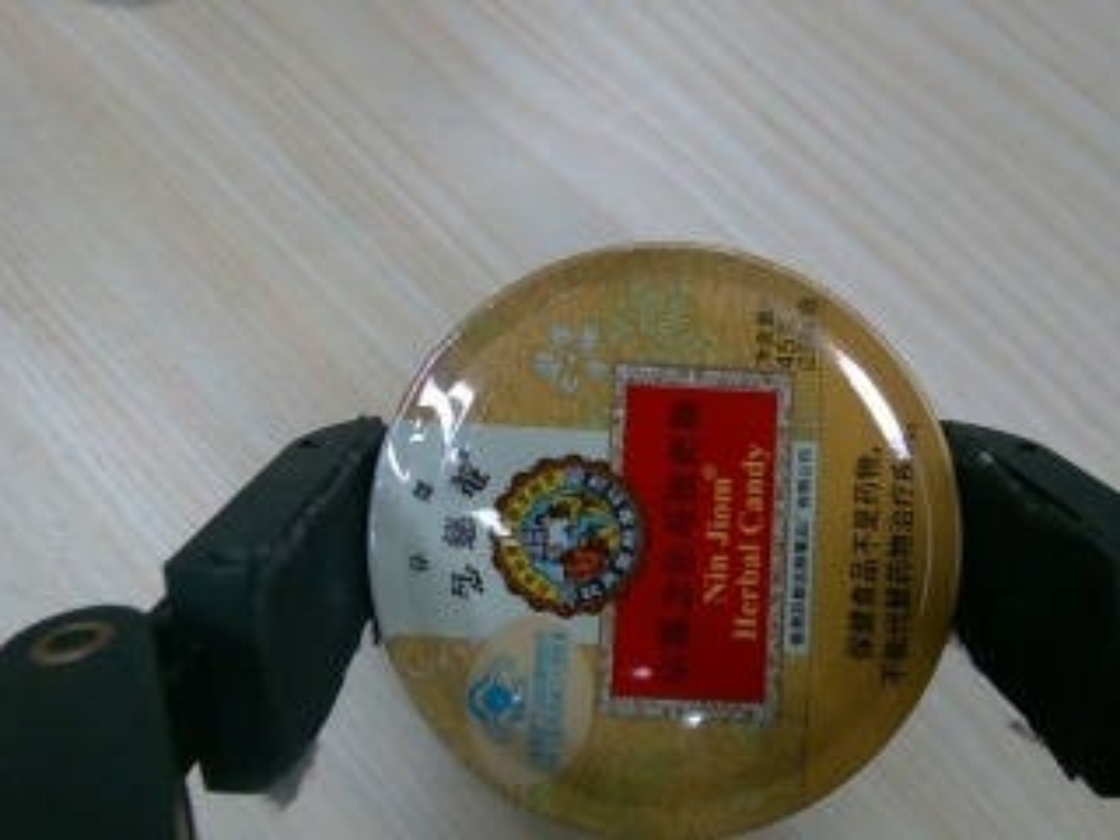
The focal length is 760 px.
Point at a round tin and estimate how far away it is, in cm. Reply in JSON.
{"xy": [666, 544], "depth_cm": 7.8}
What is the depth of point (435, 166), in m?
0.17
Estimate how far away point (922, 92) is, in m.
0.19
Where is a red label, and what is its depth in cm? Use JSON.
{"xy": [701, 428], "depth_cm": 7.8}
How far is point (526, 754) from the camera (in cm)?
7.6
